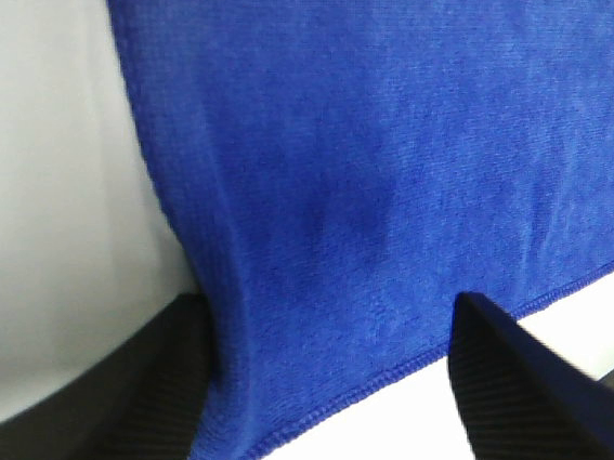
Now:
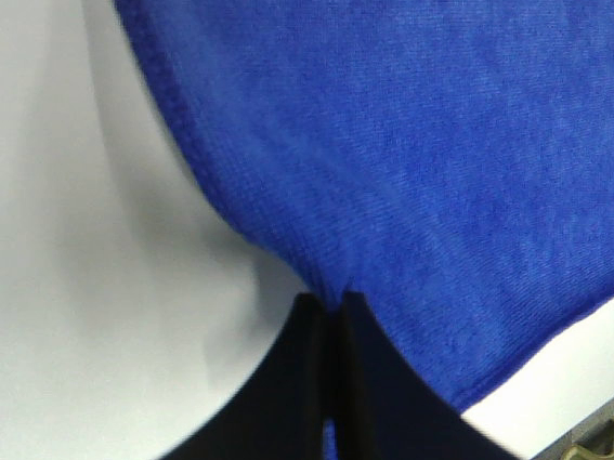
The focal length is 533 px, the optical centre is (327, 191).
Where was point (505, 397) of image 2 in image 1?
hidden
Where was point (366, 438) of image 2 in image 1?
on the gripper
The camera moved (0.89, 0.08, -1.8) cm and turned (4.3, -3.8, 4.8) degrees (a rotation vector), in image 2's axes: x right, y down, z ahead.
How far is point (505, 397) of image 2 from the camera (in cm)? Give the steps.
Same point in image 1: hidden, so can't triangulate
Depth by eye ~ 21.4 cm
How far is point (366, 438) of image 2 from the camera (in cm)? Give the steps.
Same point in image 1: it moves with the camera, so can't triangulate
Depth by eye ~ 6.7 cm
